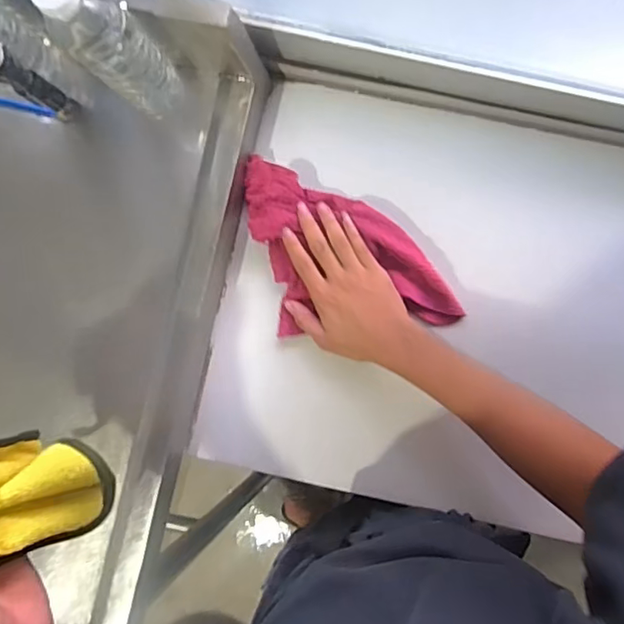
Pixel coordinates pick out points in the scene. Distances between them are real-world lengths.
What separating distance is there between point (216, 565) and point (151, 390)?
110.3cm

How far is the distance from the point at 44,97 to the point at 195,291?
0.241 meters

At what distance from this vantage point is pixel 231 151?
23.11 inches

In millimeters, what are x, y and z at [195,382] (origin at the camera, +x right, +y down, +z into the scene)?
(-115, 72, 614)

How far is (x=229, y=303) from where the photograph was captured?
2.040 feet

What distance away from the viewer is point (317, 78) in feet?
2.035

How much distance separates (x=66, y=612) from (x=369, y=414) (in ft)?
1.145

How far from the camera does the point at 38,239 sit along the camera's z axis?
0.655 m

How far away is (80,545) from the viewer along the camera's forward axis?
603mm

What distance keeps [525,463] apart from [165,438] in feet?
1.150

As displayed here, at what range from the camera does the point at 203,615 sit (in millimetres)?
1511

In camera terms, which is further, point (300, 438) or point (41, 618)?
point (300, 438)

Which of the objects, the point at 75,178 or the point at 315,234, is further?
the point at 75,178

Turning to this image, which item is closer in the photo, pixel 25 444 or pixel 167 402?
pixel 25 444

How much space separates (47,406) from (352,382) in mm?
309

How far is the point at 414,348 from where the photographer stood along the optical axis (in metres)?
0.516

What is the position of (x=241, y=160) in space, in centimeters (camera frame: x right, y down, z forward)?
(-7.0, -16.6, 61.6)

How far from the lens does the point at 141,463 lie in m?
0.587

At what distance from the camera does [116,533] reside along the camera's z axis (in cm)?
57.9

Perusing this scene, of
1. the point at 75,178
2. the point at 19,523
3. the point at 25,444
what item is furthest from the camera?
the point at 75,178

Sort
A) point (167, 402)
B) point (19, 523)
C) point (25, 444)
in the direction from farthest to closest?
point (167, 402), point (25, 444), point (19, 523)

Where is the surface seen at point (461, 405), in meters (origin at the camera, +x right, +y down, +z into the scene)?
(0.138, 0.084, 0.489)

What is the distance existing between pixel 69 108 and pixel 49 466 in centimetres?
36.5
